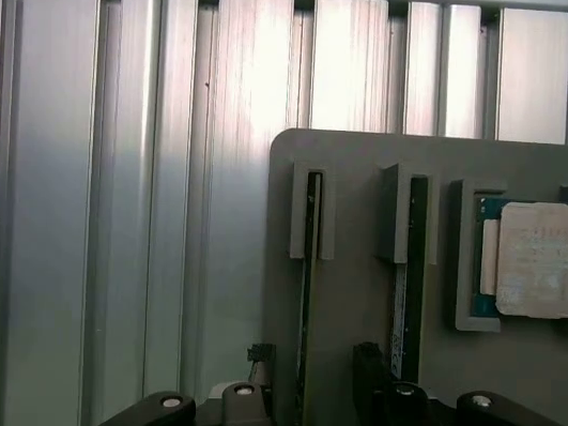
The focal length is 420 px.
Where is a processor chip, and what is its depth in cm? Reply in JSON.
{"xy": [542, 259], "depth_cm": 15.7}
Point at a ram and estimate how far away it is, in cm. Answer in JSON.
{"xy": [310, 233], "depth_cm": 14.5}
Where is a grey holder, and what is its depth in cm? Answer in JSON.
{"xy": [358, 165], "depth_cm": 17.0}
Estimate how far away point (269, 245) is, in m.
0.170
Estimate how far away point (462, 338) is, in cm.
16.9
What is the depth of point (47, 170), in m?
0.172
